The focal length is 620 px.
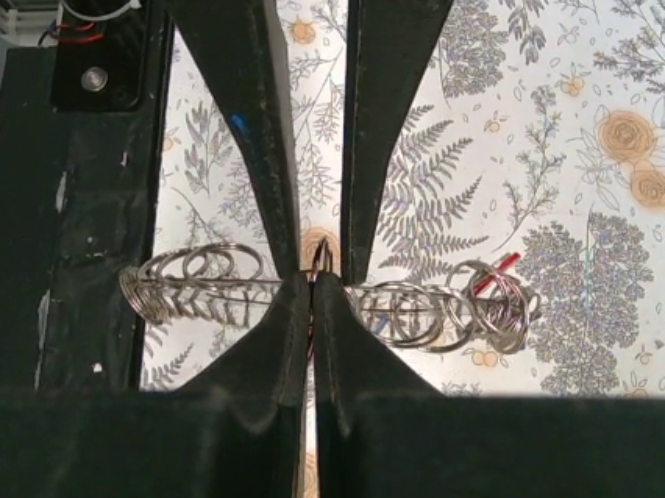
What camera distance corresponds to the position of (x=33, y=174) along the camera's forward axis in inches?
17.55

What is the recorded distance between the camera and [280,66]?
121mm

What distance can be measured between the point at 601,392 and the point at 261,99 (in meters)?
0.360

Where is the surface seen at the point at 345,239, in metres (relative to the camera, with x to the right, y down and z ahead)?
(0.003, -0.002, 0.146)

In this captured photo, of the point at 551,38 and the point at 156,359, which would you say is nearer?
the point at 156,359

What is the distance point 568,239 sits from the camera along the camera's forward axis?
0.422m

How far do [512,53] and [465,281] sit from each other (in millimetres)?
177

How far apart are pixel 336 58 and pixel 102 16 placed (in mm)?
180

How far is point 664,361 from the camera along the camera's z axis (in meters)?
0.404

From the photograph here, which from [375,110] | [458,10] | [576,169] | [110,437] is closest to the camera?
[110,437]

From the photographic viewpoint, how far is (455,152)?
438 millimetres

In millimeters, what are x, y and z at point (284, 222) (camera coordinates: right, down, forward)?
(-11, -6, 139)

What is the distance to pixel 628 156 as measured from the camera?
0.433 meters

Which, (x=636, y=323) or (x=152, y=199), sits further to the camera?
(x=152, y=199)

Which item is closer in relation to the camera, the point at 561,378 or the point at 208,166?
the point at 561,378

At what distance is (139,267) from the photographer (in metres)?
0.426

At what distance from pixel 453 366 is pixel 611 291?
0.385 ft

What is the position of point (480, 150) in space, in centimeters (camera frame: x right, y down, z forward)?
(10.5, -7.1, 43.7)

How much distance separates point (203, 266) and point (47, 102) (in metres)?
0.184

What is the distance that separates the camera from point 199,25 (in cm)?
10.6

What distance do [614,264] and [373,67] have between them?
0.358 m

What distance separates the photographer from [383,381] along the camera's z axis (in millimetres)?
84

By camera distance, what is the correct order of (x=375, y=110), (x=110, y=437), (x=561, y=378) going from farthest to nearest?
(x=561, y=378) → (x=375, y=110) → (x=110, y=437)
